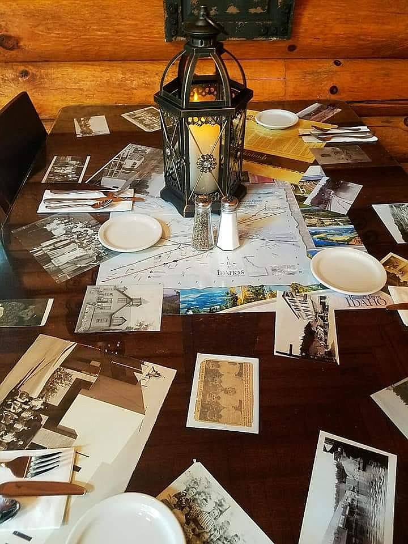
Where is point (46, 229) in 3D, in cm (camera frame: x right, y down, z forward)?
(-37, -10, 112)

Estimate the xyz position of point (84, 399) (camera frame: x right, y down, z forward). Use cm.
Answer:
(-19, 20, 75)

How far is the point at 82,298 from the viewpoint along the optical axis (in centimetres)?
93

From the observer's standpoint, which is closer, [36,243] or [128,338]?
[128,338]

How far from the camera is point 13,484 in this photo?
25.0 inches

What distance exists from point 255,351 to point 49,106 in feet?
5.25

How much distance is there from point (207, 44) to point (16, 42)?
48.0 inches

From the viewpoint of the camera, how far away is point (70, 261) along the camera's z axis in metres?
1.02

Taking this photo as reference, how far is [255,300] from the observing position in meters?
0.93

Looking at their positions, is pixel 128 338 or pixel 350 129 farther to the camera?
pixel 350 129

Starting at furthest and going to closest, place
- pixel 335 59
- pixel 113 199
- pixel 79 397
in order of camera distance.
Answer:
pixel 335 59 > pixel 113 199 > pixel 79 397

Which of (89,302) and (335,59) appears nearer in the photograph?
(89,302)

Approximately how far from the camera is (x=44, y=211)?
1169 millimetres

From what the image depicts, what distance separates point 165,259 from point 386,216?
0.56m

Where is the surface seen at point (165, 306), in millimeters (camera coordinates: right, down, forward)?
(-74, 67, 908)

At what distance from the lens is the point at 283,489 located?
2.10 ft

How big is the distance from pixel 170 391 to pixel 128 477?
15 centimetres

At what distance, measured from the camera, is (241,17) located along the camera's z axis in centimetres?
182

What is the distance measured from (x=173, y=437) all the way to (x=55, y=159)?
3.23 feet

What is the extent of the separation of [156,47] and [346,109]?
2.65ft

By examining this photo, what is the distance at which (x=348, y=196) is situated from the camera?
1.23 m

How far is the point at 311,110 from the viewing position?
5.59ft

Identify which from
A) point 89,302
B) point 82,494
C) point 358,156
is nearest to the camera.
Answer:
point 82,494
